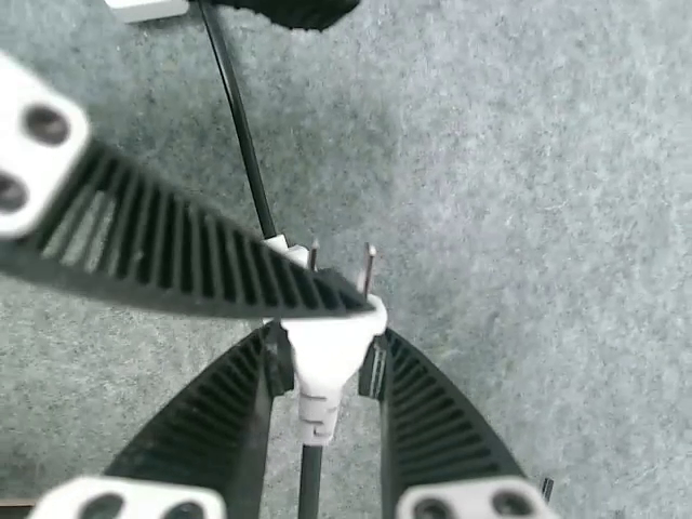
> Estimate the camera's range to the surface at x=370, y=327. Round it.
12 centimetres
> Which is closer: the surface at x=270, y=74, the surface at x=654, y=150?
the surface at x=270, y=74
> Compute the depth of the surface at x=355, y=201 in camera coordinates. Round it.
22 centimetres
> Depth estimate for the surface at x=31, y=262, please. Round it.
6 centimetres
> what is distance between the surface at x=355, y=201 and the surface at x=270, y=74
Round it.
6 centimetres
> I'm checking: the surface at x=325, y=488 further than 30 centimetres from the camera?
no
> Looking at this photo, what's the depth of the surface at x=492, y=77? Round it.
23 centimetres
